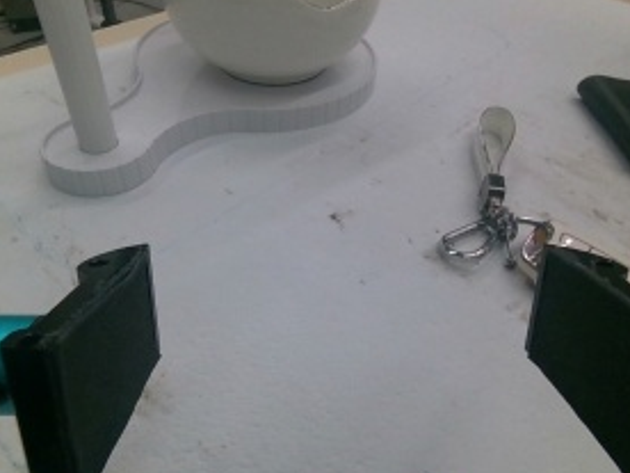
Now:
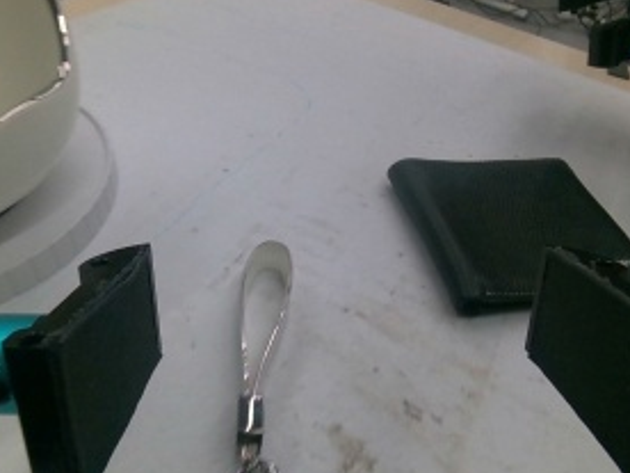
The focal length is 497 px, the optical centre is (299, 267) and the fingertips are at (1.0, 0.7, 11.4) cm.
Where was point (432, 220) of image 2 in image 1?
[617, 112]
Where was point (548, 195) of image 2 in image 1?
out of view
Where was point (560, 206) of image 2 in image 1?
out of view
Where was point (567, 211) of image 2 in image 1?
out of view
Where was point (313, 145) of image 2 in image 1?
[514, 68]
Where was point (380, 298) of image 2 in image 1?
[572, 157]
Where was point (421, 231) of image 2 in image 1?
[603, 124]
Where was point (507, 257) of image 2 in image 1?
out of view
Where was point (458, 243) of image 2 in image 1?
out of view
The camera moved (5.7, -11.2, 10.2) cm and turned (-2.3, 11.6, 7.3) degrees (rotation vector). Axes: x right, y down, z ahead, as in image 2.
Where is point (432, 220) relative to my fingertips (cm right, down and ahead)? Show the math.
Same point in image 1: (617, 112)
Lens distortion: small
Without the rotation = (617, 112) rotated by (2.3, -11.6, -7.3) degrees = (473, 76)
Parallax in y = 76 - 220 = -144 px
Pixels from centre = 76 - 267 = -191 px
Depth = (focal length * move down - pixels from centre * move ahead) / parallax = (497 * (-11.2) - (-191) * 10.2) / (-144) = (-5566.4 - (-1948.2)) / (-144) = -3618.2 / (-144) = 25.1 cm
Right of the camera = (x - centre x) * depth / focal length = (432 - 299) * 25.1 / 497 = 6.7 cm
Down from the camera = (y - centre y) * depth / focal length = (220 - 267) * 25.1 / 497 = -2.4 cm
Offset = (right, down, depth) - fingertips = (6.7, -2.4, 25.1) - (1.0, 0.7, 11.4) = (5.7, -3.1, 13.7) cm
Is that point where the fingertips would close? no
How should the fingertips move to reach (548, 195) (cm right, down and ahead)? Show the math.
Same point in image 1: out of view, so can't triangulate
Depth by eye ~ 27.1 cm
Right of the camera = (x - centre x) * depth / focal length = (548 - 299) * 27.1 / 497 = 13.6 cm
Down from the camera = (y - centre y) * depth / focal length = (195 - 267) * 27.1 / 497 = -3.9 cm
Offset = (right, down, depth) - fingertips = (13.6, -3.9, 27.1) - (1.0, 0.7, 11.4) = (12.6, -4.6, 15.7) cm
Is that point where the fingertips would close? no
